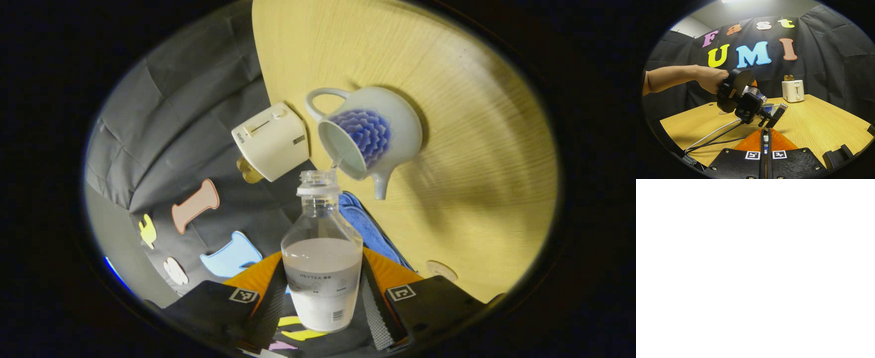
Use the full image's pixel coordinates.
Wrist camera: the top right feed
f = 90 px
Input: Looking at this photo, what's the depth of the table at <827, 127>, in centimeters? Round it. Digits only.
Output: 16
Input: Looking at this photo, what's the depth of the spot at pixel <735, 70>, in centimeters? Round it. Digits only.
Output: 17
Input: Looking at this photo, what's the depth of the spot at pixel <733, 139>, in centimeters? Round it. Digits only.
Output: 21
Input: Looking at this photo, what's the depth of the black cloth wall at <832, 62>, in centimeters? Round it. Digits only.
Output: 46
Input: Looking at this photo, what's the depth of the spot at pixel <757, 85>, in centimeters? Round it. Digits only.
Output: 79
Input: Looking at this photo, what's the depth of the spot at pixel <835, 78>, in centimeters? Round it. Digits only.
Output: 45
